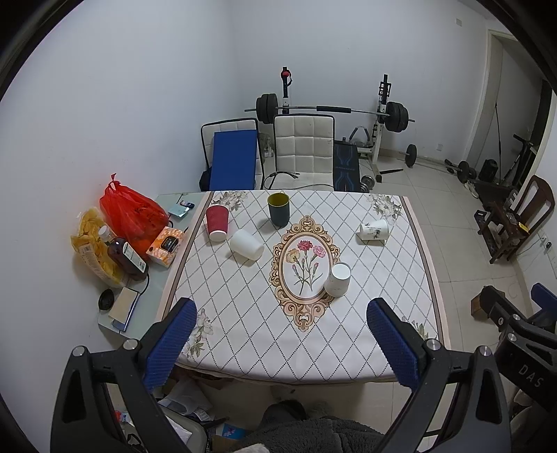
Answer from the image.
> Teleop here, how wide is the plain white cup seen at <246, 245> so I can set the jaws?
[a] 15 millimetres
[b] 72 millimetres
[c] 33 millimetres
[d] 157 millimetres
[b] 72 millimetres
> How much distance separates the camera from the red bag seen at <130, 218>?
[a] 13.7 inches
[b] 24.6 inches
[b] 24.6 inches
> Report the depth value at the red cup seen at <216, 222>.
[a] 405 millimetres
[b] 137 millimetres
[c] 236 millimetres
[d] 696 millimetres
[d] 696 millimetres
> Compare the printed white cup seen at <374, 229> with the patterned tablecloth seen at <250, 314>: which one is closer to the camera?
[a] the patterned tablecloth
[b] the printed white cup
[a] the patterned tablecloth
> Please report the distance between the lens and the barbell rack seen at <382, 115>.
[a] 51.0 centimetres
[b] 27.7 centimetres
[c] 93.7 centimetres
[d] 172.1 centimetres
[d] 172.1 centimetres
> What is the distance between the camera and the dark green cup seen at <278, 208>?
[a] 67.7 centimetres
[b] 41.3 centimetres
[a] 67.7 centimetres
